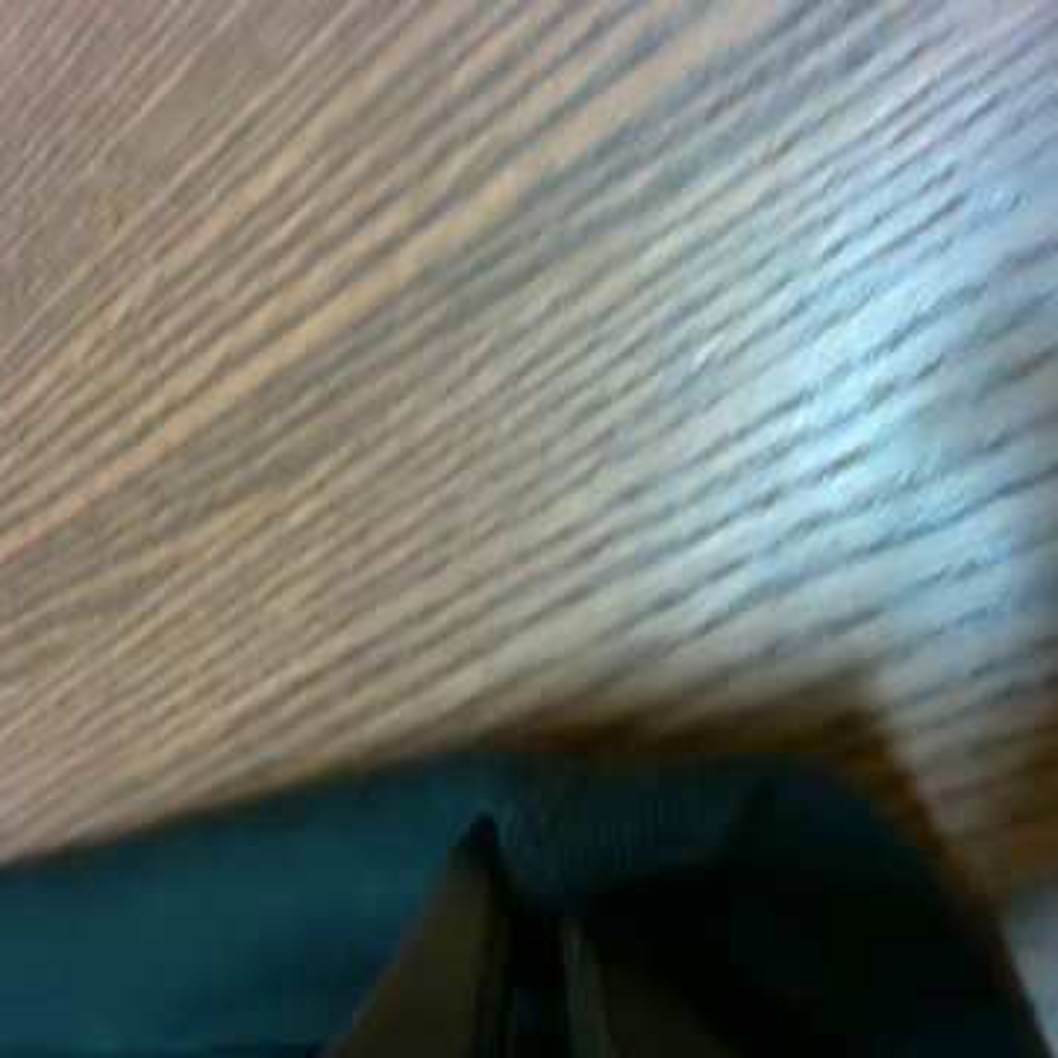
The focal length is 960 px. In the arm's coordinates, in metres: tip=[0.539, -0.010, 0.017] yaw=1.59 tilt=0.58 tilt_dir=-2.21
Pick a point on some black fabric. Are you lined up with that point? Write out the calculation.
Black fabric: pixel (198, 938)
Spot straight below the gripper: (608, 809)
Gap right in the image ≈ -0.073 m
Gap up in the image ≈ -0.037 m
Image right, in the arm's axes = (cos(yaw), sin(yaw)) = (cos(1.59), sin(1.59)) = (-0.019, 1.000)
Image up, in the arm's axes = (-sin(yaw), cos(yaw)) = (-1.000, -0.019)
Move = gap right × image right + gap up × image up = -0.073 × (-0.019, 1.000) + (-0.037) × (-1.000, -0.019) = (0.038, -0.072) m
Target = tip + move = (0.539, -0.010) + (0.038, -0.072) = (0.577, -0.082) m
Distance to move = √(0.038² + (-0.072)²) = 0.081 m
Lined up (within 0.02 m)? 0.081 ≥ 0.02, so no
